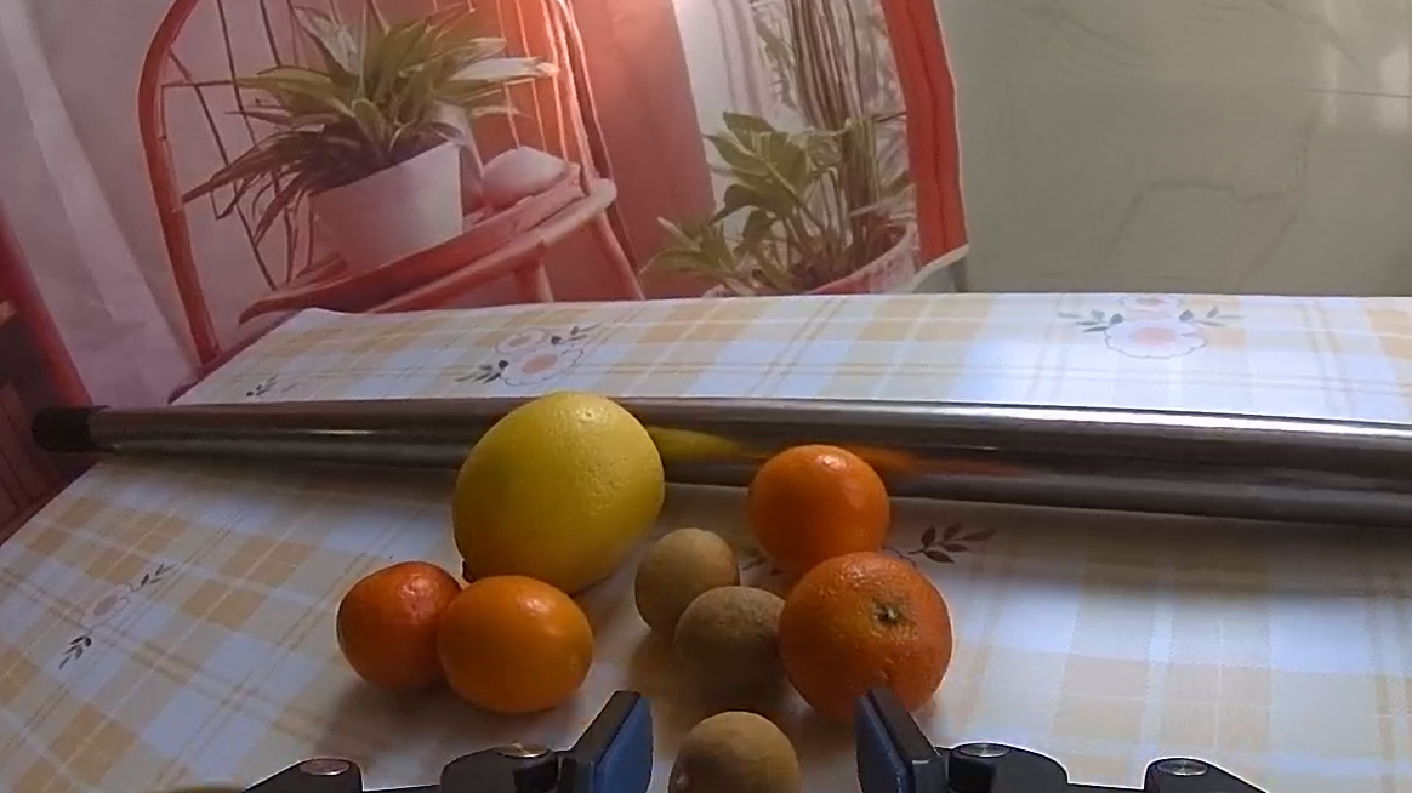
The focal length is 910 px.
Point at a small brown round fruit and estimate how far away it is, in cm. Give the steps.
Location: (738, 774)
Endpoints: (669, 782), (800, 782)
Size in the image = 800 - 669 = 131 px
Real size: about 2.6 cm
Depth = focal length * real size / size in the image = 910 * 2.6 / 131 = 18.1 cm
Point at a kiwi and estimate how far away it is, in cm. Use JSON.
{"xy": [724, 654], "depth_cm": 20.5}
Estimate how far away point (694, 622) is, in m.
0.211
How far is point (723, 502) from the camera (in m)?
0.280
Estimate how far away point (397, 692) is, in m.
0.241
